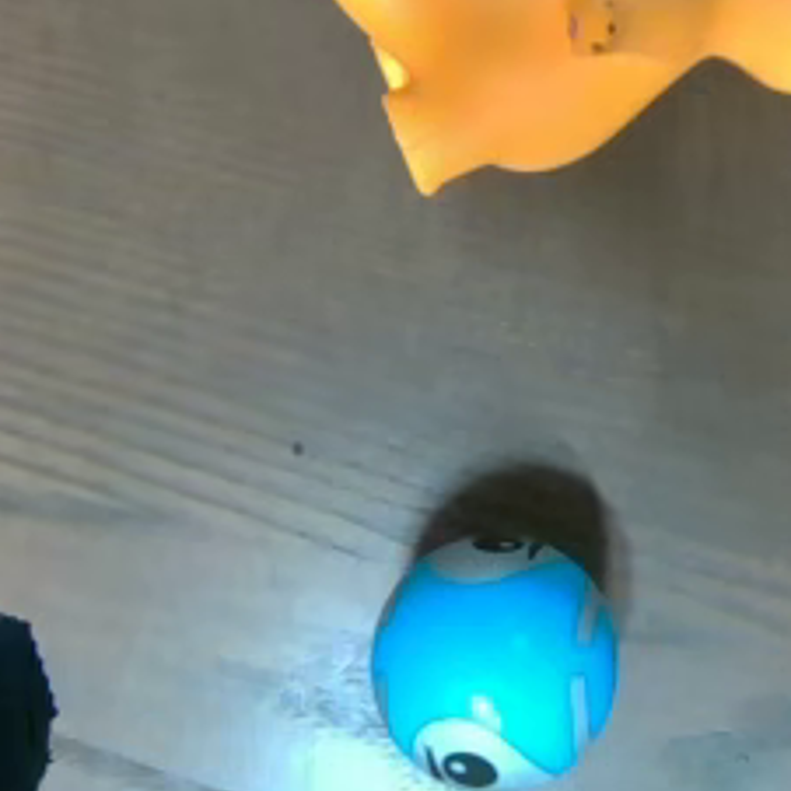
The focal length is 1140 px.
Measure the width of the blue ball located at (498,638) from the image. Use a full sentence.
The blue ball located at (498,638) measures 5.6 centimetres across.
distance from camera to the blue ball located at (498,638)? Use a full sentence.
From the lens, the blue ball located at (498,638) is about 25.2 centimetres away.
